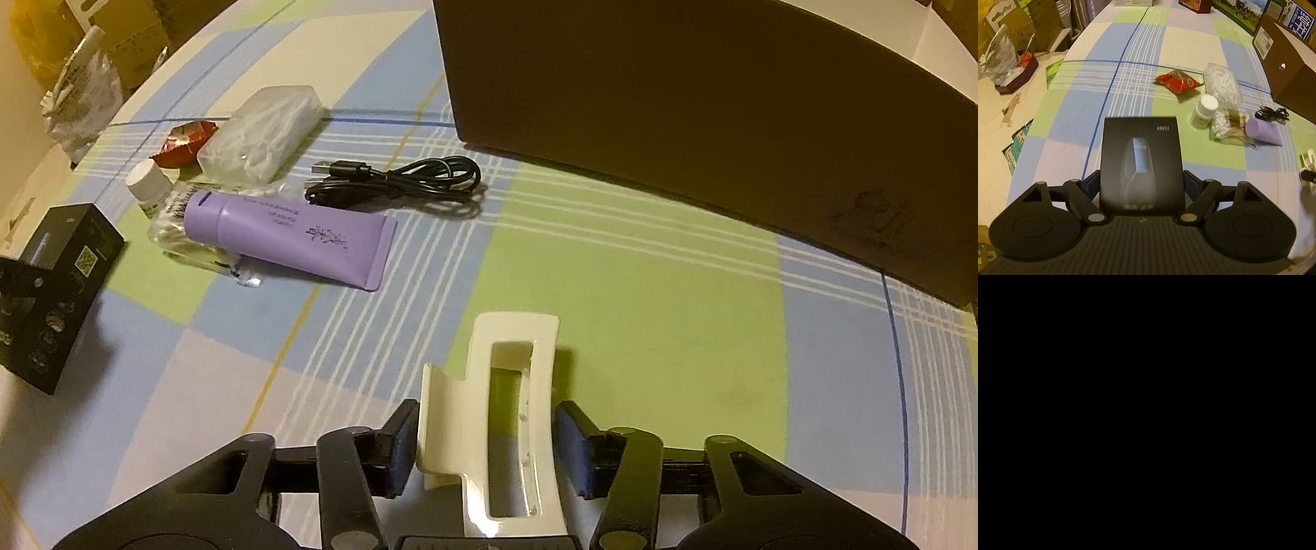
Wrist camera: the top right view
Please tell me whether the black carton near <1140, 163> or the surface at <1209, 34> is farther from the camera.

The surface at <1209, 34> lies farther out.

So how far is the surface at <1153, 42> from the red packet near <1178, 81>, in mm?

Somewhere around 152 mm.

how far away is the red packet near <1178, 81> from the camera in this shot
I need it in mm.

Roughly 220 mm.

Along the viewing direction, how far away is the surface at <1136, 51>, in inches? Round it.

11 in from the camera.

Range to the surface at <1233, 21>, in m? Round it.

0.40 m or so.

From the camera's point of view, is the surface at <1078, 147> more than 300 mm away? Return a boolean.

False

